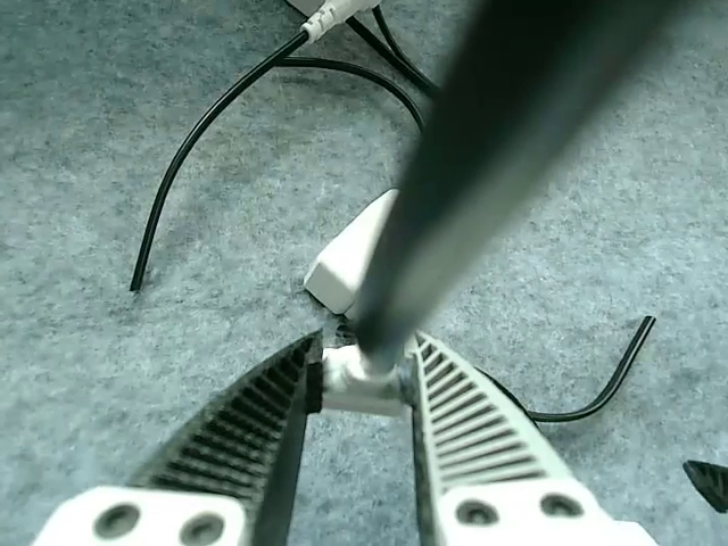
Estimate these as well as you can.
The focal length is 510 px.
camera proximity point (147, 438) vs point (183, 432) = point (183, 432)
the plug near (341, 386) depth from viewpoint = 126 millimeters
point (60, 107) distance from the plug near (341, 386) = 172 millimeters
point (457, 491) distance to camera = 77 millimeters
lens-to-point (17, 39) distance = 216 millimeters
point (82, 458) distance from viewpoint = 162 millimeters
